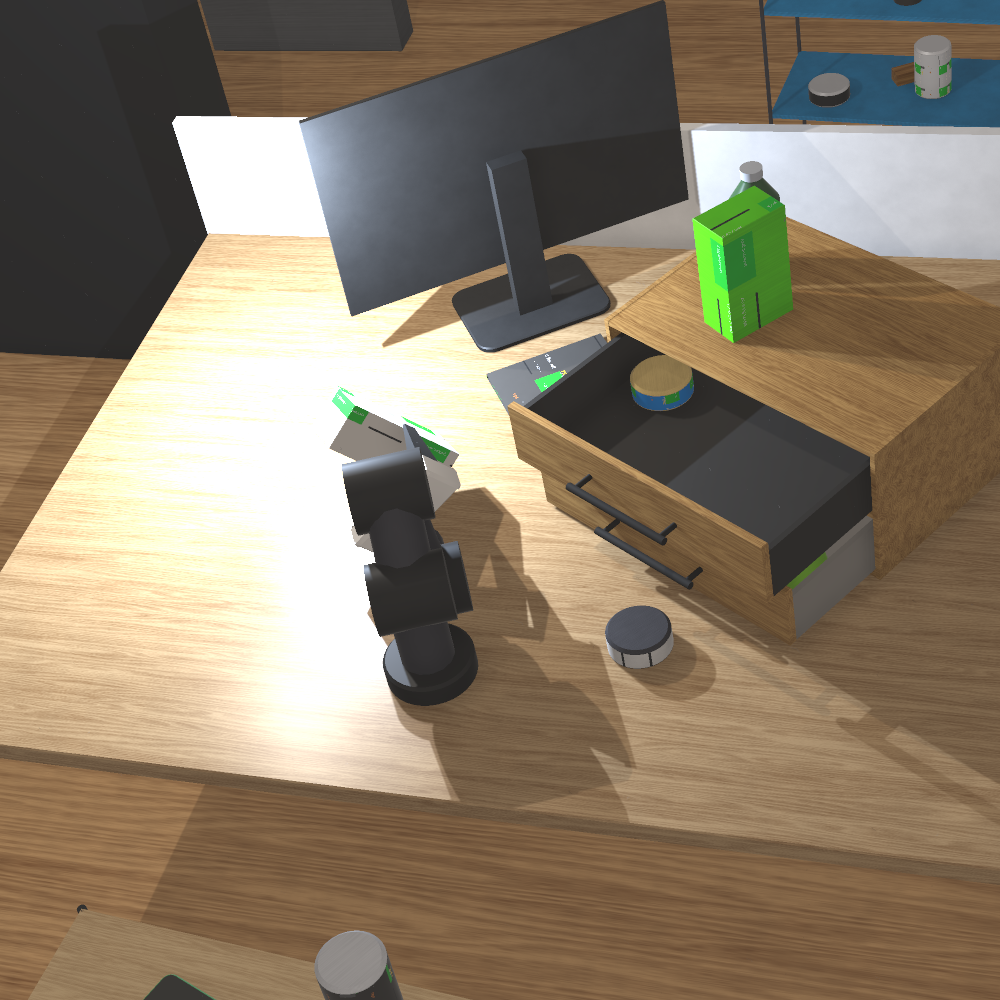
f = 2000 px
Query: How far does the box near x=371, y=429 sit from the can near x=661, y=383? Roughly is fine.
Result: 0.4 m
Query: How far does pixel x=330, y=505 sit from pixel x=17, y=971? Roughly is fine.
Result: 1.2 m
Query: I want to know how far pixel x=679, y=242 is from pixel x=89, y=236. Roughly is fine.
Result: 1.8 m
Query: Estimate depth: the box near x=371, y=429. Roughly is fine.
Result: 2.7 m
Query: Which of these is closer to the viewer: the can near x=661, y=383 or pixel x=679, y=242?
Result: The can near x=661, y=383
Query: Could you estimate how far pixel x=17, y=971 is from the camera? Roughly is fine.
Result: 3.5 m
